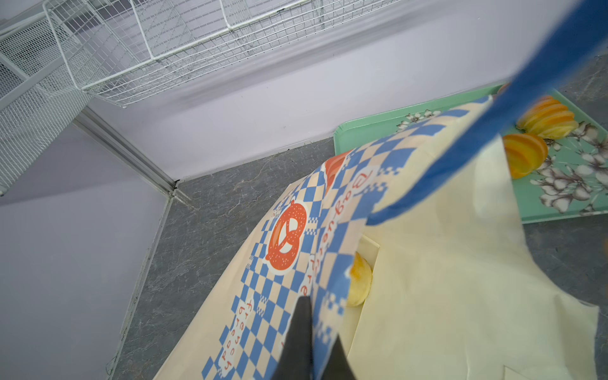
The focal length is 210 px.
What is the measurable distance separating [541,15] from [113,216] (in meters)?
1.016

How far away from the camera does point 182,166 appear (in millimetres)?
624

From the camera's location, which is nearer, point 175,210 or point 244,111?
point 244,111

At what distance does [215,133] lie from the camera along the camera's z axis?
555mm

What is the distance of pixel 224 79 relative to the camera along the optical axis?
466mm

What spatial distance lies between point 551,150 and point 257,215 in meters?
0.566

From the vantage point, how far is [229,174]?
1.926 ft

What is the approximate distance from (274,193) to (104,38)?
40.3cm

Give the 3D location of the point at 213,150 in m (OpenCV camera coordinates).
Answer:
(-0.263, -0.097, 0.592)

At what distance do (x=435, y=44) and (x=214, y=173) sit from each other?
2.011 feet

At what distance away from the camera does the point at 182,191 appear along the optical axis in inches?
23.93

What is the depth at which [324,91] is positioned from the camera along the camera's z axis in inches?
19.86

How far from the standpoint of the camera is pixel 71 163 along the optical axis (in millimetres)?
445

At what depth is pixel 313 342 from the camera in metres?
0.068

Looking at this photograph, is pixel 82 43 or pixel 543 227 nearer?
pixel 543 227

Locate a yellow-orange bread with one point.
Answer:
(360, 283)

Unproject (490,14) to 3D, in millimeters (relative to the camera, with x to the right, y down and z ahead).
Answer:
(364, -324, 425)

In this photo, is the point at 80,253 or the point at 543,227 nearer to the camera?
the point at 543,227
